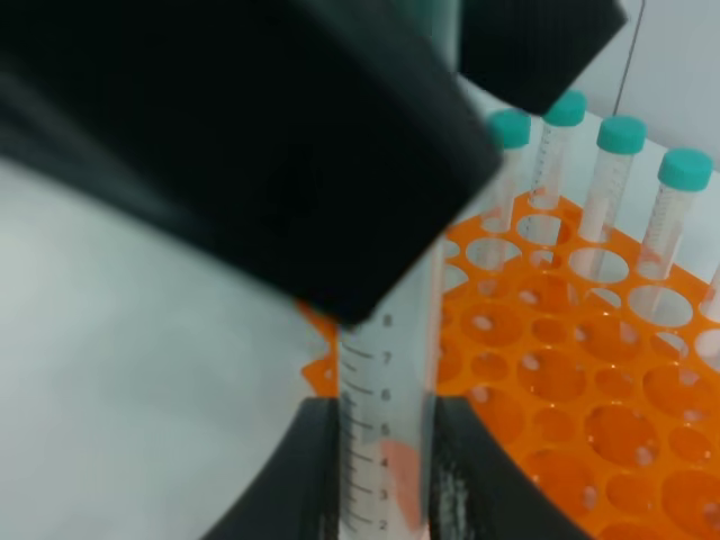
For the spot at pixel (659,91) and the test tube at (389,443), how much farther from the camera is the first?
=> 436 mm
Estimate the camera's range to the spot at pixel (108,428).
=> 103 mm
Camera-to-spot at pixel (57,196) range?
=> 483 mm
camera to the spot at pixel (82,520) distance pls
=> 94 mm
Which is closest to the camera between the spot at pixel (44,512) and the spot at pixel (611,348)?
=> The spot at pixel (44,512)
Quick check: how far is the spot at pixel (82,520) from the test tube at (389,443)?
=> 47 mm
